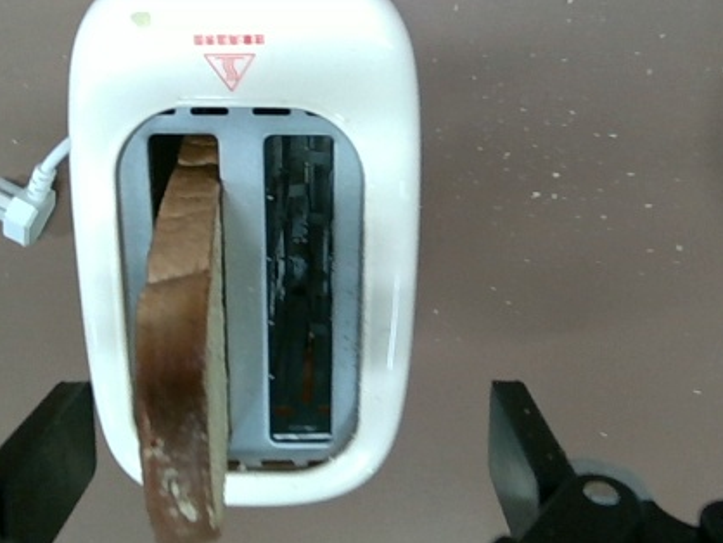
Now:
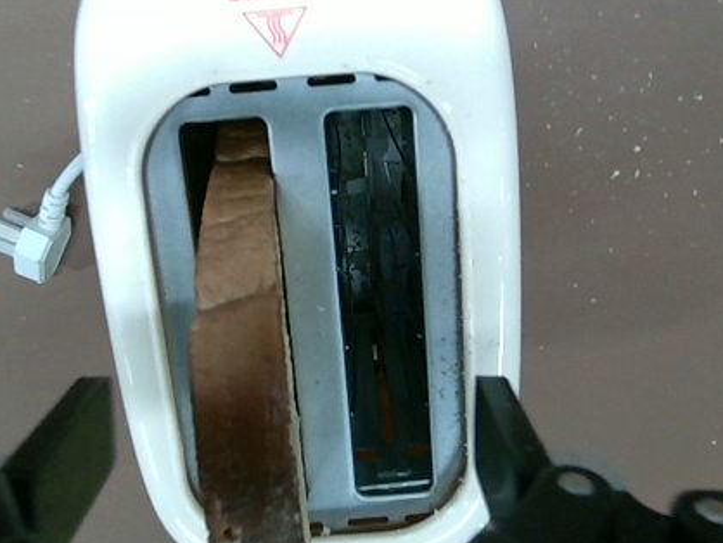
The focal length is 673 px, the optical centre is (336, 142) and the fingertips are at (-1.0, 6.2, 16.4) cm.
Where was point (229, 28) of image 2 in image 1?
[192, 65]
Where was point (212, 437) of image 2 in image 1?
[148, 375]
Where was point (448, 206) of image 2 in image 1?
[356, 218]
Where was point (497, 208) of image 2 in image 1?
[396, 223]
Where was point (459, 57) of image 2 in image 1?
[373, 104]
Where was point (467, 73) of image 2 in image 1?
[379, 116]
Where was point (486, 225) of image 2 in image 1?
[386, 236]
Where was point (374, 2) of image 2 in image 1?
[308, 55]
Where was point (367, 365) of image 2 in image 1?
[296, 339]
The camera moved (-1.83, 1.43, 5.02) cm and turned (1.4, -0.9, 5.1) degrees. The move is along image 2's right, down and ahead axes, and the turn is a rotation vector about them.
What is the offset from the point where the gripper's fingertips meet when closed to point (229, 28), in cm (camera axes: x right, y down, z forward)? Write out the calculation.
Match in image 1: (192, 65)
Lens distortion: small
With the camera's turn undone = (192, 65) rotated by (-1.4, 0.9, -5.1) degrees = (198, 94)
Parallax in y = 94 - 28 = 66 px
Pixels from centre = 94 - 142 = -48 px
Depth = (focal length * move down - pixels from centre * move ahead) / parallax = (673 * 1.43 - (-48) * 5.02) / 66 = (962.39 - (-240.96)) / 66 = 1203.35 / 66 = 18.2 cm
Right of the camera = (x - centre x) * depth / focal length = (229 - 336) * 18.2 / 673 = -2.9 cm
Down from the camera = (y - centre y) * depth / focal length = (28 - 142) * 18.2 / 673 = -3.1 cm
Offset = (right, down, depth) - fingertips = (-2.9, -3.1, 18.2) - (-1.0, 6.2, 16.4) = (-1.9, -9.3, 1.8) cm
Would the fingertips close on that exact spot? no
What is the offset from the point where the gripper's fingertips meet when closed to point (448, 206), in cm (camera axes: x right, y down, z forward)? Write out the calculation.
Match in image 1: (356, 218)
Lens distortion: small
With the camera's turn undone = (356, 218) rotated by (-1.4, 0.9, -5.1) degrees = (374, 232)
Parallax in x = 374 - 448 = -74 px
Pixels from centre = 374 - 336 = 38 px
Depth = (focal length * move right - pixels from centre * move ahead) / parallax = (673 * (-1.83) - 38 * 5.02) / (-74) = (-1231.59 - 190.76) / (-74) = -1422.35 / (-74) = 19.2 cm
Right of the camera = (x - centre x) * depth / focal length = (448 - 336) * 19.2 / 673 = 3.2 cm
Down from the camera = (y - centre y) * depth / focal length = (206 - 142) * 19.2 / 673 = 1.8 cm
Offset = (right, down, depth) - fingertips = (3.2, 1.8, 19.2) - (-1.0, 6.2, 16.4) = (4.2, -4.4, 2.8) cm
Would the fingertips close on that exact spot? no
